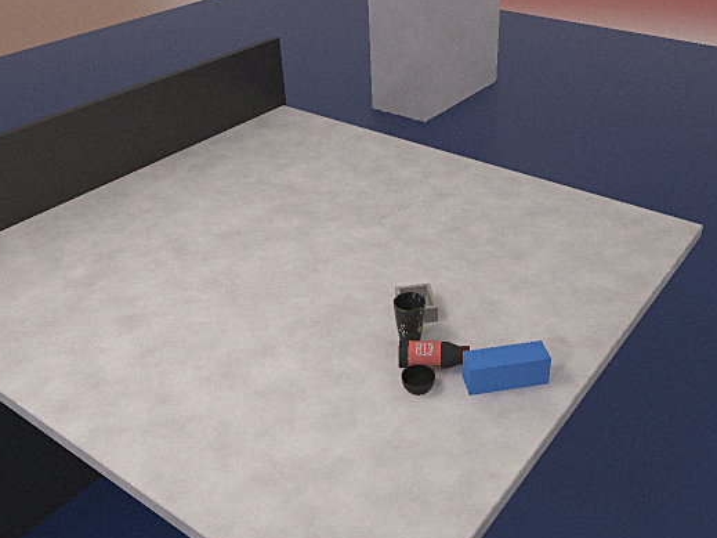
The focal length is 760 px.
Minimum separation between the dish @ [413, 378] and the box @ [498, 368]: 5cm
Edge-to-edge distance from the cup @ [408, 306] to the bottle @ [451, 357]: 2cm
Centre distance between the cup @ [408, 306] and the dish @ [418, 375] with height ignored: 11cm
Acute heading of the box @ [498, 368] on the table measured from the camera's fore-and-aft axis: 84 degrees
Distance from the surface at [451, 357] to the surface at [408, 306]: 12cm
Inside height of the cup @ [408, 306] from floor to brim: 7cm
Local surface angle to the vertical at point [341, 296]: 90 degrees
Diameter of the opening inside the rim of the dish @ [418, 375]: 5cm
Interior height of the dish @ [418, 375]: 2cm
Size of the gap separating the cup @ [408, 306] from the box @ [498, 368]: 10cm
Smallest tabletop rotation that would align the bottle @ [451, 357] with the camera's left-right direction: 6 degrees
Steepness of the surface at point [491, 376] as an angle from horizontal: 90 degrees
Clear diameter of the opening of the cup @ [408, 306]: 5cm
